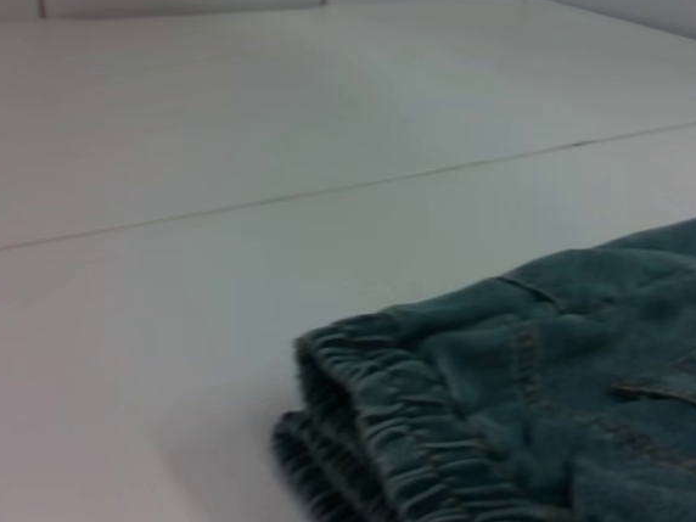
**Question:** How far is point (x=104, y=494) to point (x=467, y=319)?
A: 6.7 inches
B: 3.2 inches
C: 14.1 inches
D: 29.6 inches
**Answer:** A

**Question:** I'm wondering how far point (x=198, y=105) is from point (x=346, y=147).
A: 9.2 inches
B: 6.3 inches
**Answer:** B

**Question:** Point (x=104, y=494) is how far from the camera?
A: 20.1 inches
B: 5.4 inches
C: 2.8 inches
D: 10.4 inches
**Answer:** D

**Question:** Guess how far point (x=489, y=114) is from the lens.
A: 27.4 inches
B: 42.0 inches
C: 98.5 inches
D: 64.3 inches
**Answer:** A

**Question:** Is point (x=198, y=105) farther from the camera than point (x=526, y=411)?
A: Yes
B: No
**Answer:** A

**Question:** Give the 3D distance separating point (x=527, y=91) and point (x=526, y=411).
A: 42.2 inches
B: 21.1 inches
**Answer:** B

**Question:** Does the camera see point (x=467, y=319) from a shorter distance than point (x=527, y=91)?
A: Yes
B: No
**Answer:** A

